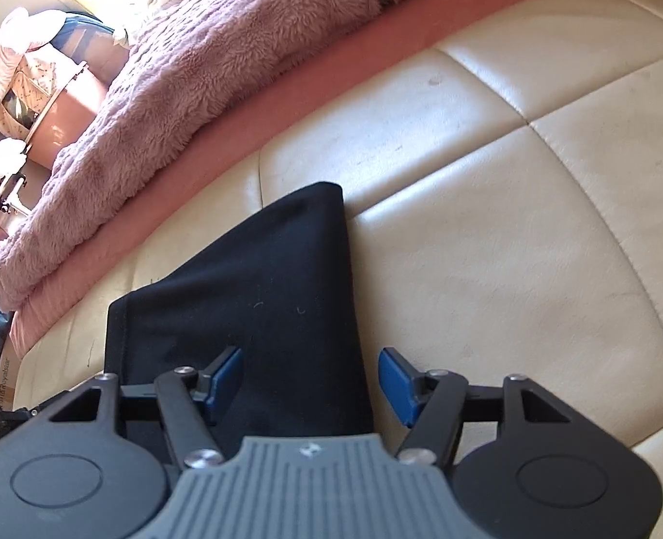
Is the point at <574, 280> farther from the camera than the point at <431, 184>? Yes or no? No.
Less than 20 in from the camera: is that where the point at <80, 51> is? Yes or no? No.
What distance separates the pants near <263, 300> from the camera (inches)? Approximately 7.6 in.
Distance of the point at <188, 50> from the lens (inches)? Approximately 13.8 in.
Quick one: the point at <525, 297> or the point at <81, 3>, which is farther out from the camera? The point at <81, 3>.
Tell me how far it is between the point at <81, 3> and the pants near <263, 300>. (Unit: inches) Approximately 95.2 in.
What is the depth value of the point at <254, 371> (inches)? Approximately 7.1 in.
Estimate the true distance between the point at <525, 297> and the point at <574, 280>. (Unit: inches) Approximately 1.0 in.
